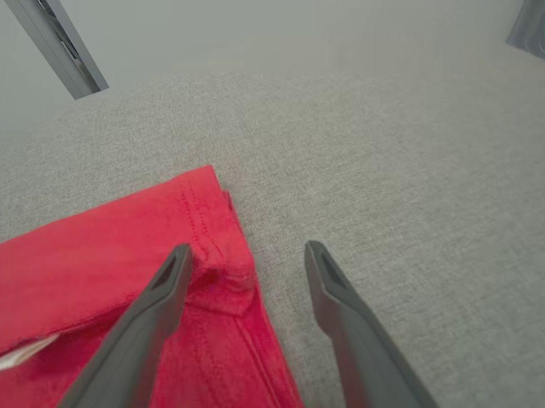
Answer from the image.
Distance of the spot at x=242, y=295 from the lens in cm?
=> 10.5
The spot at x=247, y=157 to the spot at x=514, y=192, how far in cm?
=> 12.6
How far is the spot at x=156, y=260 from me, looking through this camera in cm?
=> 11.0
what is distance of the spot at x=224, y=221 to the camera
Give it in cm.
=> 11.9
depth check: the spot at x=247, y=157 beyond the spot at x=188, y=185?
=> yes
Need depth of the spot at x=514, y=192 from the camera. Give it in cm.
=> 13.3
Need depth of the spot at x=223, y=151 from the camera. Give it in cm.
=> 16.6
How far is the spot at x=224, y=221 to the spot at x=156, y=260 in cm?
=> 3.3
